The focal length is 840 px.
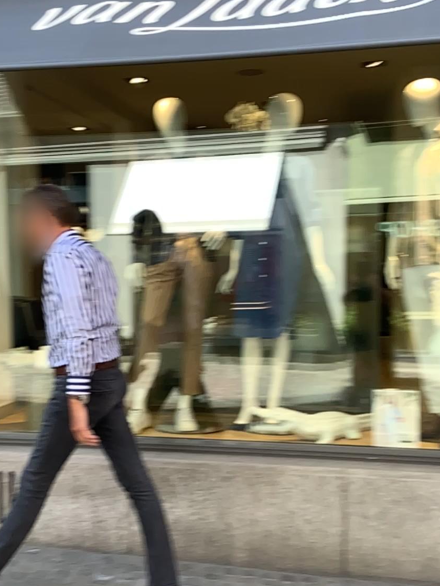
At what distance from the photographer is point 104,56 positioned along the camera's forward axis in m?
3.58

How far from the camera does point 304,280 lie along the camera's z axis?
4764 mm

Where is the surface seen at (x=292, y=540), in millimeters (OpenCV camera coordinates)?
(357, 1207, 4083)

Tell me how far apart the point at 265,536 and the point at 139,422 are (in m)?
1.03

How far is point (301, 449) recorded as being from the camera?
4.19 metres

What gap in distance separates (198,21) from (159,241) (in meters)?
1.44

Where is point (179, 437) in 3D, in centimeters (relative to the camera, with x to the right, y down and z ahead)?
(-21, 76, 438)

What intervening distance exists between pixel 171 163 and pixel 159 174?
0.33 feet

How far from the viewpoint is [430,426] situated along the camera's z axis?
447cm

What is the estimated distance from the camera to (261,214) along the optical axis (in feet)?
15.5

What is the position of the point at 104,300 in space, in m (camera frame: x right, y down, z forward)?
(-0.47, 0.03, 3.39)

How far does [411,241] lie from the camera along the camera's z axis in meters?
4.53

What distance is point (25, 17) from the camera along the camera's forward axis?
404 centimetres

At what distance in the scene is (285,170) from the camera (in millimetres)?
4642

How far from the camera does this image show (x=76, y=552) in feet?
13.5
